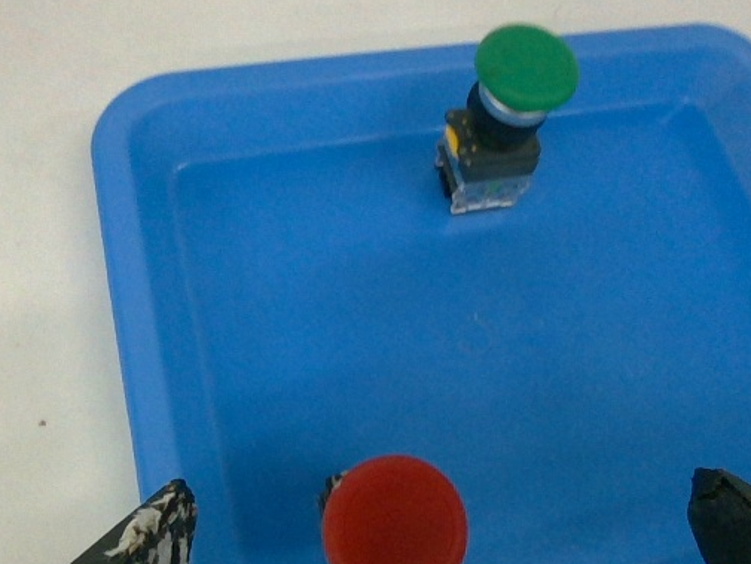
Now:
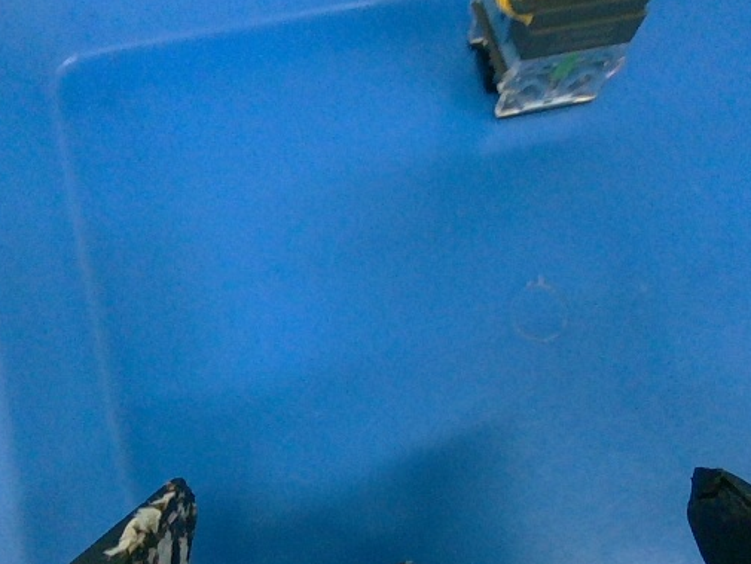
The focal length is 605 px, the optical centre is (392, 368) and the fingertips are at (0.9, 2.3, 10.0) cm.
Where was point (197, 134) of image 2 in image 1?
[259, 217]
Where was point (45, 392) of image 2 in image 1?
[178, 376]
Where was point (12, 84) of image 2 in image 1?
[153, 181]
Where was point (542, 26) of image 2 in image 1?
[477, 166]
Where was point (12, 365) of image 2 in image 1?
[164, 357]
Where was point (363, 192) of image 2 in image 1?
[365, 258]
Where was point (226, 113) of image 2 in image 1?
[278, 205]
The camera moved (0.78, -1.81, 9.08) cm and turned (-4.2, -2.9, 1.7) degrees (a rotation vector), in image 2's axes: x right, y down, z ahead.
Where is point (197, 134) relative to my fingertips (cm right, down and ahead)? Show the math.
Same point in image 1: (259, 217)
Lens distortion: small
Corrected for the turn = (259, 217) rotated by (4.2, 2.9, -1.7) degrees = (283, 174)
Shift in x = 283 - 197 = 86 px
Pixels from centre = 283 - 392 = -109 px
Depth = (focal length * move right - pixels from centre * move ahead) / shift = (605 * 0.78 - (-109) * 9.08) / 86 = (471.9 - (-989.72)) / 86 = 1461.62 / 86 = 17.0 cm
Right of the camera = (x - centre x) * depth / focal length = (197 - 392) * 17.0 / 605 = -5.5 cm
Down from the camera = (y - centre y) * depth / focal length = (134 - 368) * 17.0 / 605 = -6.6 cm
From the fingertips = (right, down, depth) - fingertips = (-5.5, -6.6, 17.0) - (0.9, 2.3, 10.0) = (-6.4, -8.9, 7.0) cm
Between the fingers? no
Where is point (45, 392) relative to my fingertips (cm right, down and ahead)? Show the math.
Same point in image 1: (178, 376)
Lens distortion: small
Corrected for the turn = (178, 376) rotated by (4.2, 2.9, -1.7) degrees = (211, 338)
Shift in x = 211 - 45 = 166 px
Pixels from centre = 211 - 392 = -181 px
Depth = (focal length * move right - pixels from centre * move ahead) / shift = (605 * 0.78 - (-181) * 9.08) / 166 = (471.9 - (-1643.48)) / 166 = 2115.38 / 166 = 12.7 cm
Right of the camera = (x - centre x) * depth / focal length = (45 - 392) * 12.7 / 605 = -7.3 cm
Down from the camera = (y - centre y) * depth / focal length = (392 - 368) * 12.7 / 605 = 0.5 cm
From the fingertips = (right, down, depth) - fingertips = (-7.3, 0.5, 12.7) - (0.9, 2.3, 10.0) = (-8.2, -1.8, 2.7) cm
Between the fingers? no
